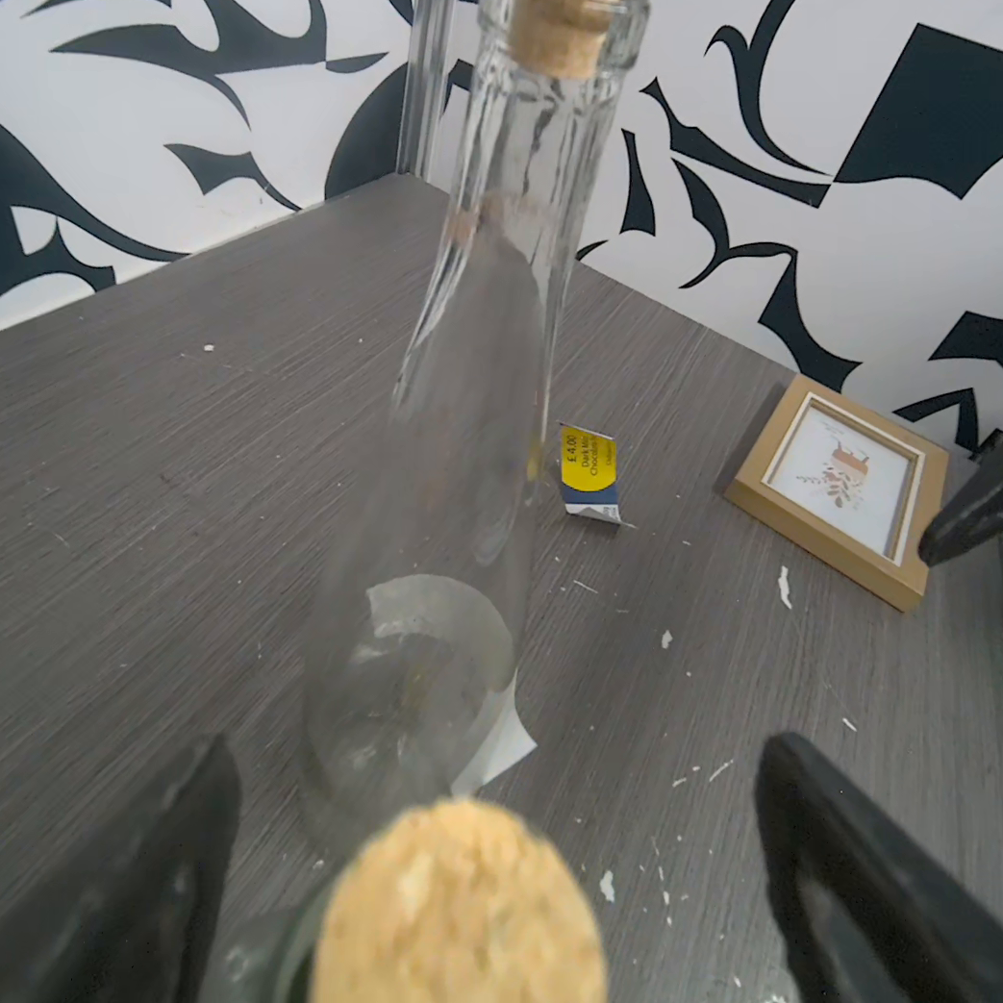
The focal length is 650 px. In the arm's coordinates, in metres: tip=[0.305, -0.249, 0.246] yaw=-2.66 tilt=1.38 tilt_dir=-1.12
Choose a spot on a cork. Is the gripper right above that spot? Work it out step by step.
Cork: pixel (459, 903)
Going straight down, the gripper lands: below the image
Error right in the image ≈ -0.009 m
Error up in the image ≈ -0.027 m, ignoring height (the point only appears above the landing spot because of the viewpoint)
Image right, in the arm's axes = (cos(yaw), sin(yaw)) = (cos(-2.66), sin(-2.66)) = (-0.886, -0.463)
Image up, in the arm's axes = (-sin(yaw), cos(yaw)) = (0.463, -0.886)
Move = error right · image right + error up · image up = -0.009 · (-0.886, -0.463) + (-0.027) · (0.463, -0.886) = (-0.005, 0.028) m
New position = tip + move = (0.305, -0.249) + (-0.005, 0.028) = (0.300, -0.221) m
Length of the move = √((-0.005)² + 0.028²) = 0.028 m
Lined up (within 0.02 m)? 0.028 ≥ 0.02, so no
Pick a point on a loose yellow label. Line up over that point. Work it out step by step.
Loose yellow label: pixel (589, 470)
Going straight down, the gripper lands: below the image
Error right in the image ≈ 0.116 m
Error up in the image ≈ 0.307 m
Image right, in the arm's axes = (cos(yaw), sin(yaw)) = (cos(-2.66), sin(-2.66)) = (-0.886, -0.463)
Image up, in the arm's axes = (-sin(yaw), cos(yaw)) = (0.463, -0.886)
Move = error right · image right + error up · image up = 0.116 · (-0.886, -0.463) + 0.307 · (0.463, -0.886) = (0.039, -0.326) m
New position = tip + move = (0.305, -0.249) + (0.039, -0.326) = (0.344, -0.575) m
Length of the move = √(0.039² + (-0.326)²) = 0.328 m
Lined up already (within 0.02 m)? 0.328 ≥ 0.02, so no
